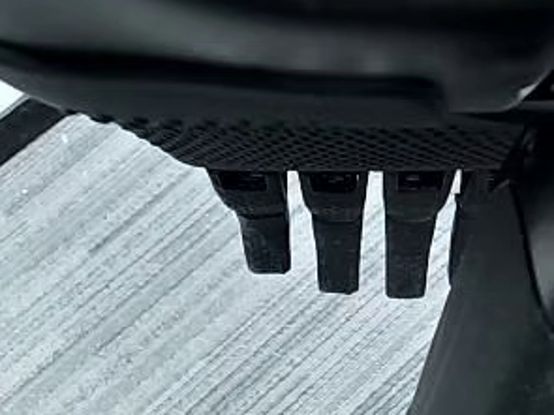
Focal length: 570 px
How far does the camera sit from the spot at pixel <258, 286>?
Answer:
60.9 centimetres
For this image, determine the depth of the spot at pixel <551, 280>.
Answer:
5.4 centimetres
Estimate the distance from the camera to the spot at pixel <181, 320>.
Answer:
62.0 centimetres
Let me know the depth of the spot at pixel <402, 352>.
Answer:
53.5 centimetres
What depth would a depth sensor at the camera report for the spot at pixel <453, 325>?
Answer:
6.9 centimetres
The spot at pixel <77, 385> is how far from the camera?
Answer:
62.6 centimetres
Let me know the depth of the spot at pixel <231, 382>.
Answer:
57.6 centimetres
